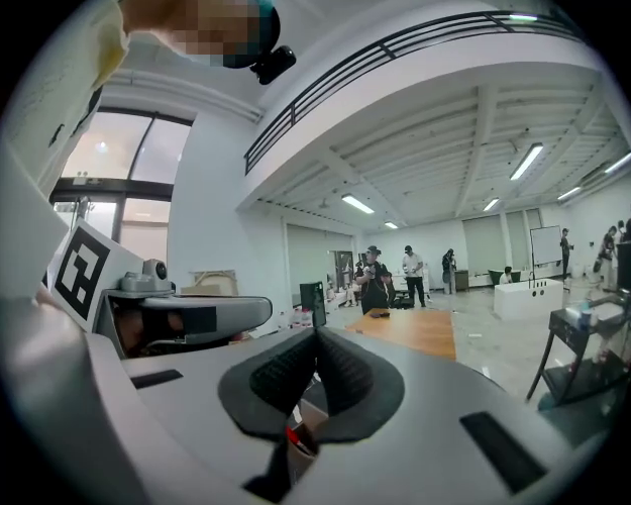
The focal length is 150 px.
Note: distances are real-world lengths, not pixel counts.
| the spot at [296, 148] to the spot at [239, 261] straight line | 4.09 meters |
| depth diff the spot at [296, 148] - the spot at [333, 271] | -6.66 meters |
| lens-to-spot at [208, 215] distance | 4.39 meters |
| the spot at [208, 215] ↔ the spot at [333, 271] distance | 7.28 meters |
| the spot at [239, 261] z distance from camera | 5.09 meters |
